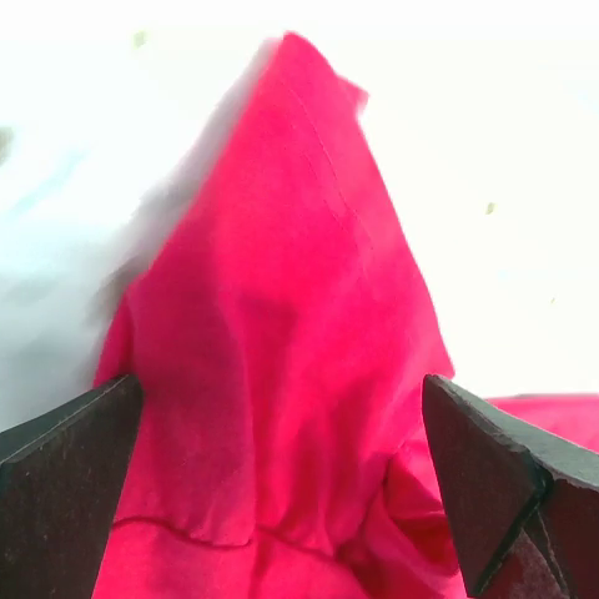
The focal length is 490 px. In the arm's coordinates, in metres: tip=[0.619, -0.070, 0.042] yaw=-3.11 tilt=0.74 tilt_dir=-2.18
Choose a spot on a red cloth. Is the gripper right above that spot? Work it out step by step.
Red cloth: pixel (277, 333)
Where the gripper would land: (259, 366)
Offset right in the picture ~ 0.006 m
Offset up in the picture ~ 0.010 m
Picture right, in the arm's axes = (cos(yaw), sin(yaw)) = (cos(-3.11), sin(-3.11)) = (-1.000, -0.032)
Picture up, in the arm's axes = (-sin(yaw), cos(yaw)) = (0.032, -1.000)
Move = offset right * picture right + offset up * picture up = 0.006 * (-1.000, -0.032) + 0.010 * (0.032, -1.000) = (-0.006, -0.010) m
Target = tip + move = (0.619, -0.070) + (-0.006, -0.010) = (0.613, -0.080) m
Distance to move = sqrt((-0.006)**2 + (-0.010)**2) = 0.012 m
Lined up (within 0.02 m)? 0.012 < 0.02, so yes
